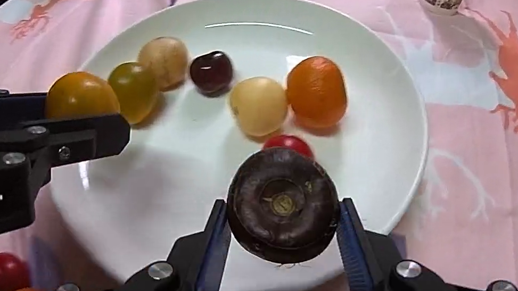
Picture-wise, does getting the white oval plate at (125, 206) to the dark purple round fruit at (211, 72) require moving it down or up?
Up
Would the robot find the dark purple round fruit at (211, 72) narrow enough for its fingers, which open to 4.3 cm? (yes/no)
Yes
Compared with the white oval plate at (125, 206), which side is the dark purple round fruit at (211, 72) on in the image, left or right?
Right
